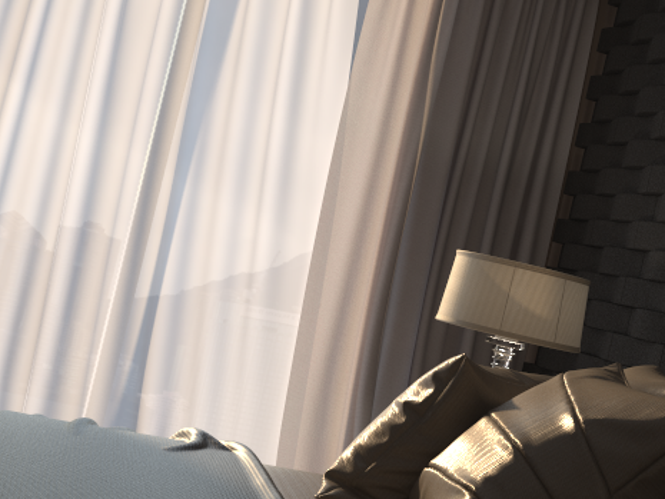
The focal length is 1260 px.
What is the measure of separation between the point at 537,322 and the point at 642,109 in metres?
1.17

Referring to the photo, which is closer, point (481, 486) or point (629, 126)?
point (481, 486)

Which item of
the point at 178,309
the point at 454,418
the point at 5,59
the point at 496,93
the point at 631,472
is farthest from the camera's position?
the point at 496,93

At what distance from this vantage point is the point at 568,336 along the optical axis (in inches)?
148

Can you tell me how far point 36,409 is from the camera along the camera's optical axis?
462 cm

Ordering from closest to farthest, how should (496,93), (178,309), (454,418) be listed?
(454,418) < (178,309) < (496,93)

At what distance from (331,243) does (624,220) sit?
44.7 inches

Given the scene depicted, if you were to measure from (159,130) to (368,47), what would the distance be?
0.87 metres

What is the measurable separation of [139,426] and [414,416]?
2.30 meters

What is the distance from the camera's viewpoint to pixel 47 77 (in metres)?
4.49

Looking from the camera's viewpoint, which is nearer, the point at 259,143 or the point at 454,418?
the point at 454,418

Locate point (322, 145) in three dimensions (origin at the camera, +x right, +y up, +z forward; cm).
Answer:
(-3, 40, 487)

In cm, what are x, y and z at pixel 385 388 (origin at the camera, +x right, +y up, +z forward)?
(21, -54, 491)

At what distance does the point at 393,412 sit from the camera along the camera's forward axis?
8.80 ft

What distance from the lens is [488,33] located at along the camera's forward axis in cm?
502

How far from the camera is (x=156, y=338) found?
4.74 metres

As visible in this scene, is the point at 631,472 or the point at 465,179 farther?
the point at 465,179

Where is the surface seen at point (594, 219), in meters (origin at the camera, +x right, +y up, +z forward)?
(0.99, 0.11, 4.68)

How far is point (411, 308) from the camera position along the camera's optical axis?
4.93m

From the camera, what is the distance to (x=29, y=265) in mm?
4512

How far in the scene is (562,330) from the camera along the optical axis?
3.74 meters

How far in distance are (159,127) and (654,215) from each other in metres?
1.80

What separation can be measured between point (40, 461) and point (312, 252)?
2.55 m
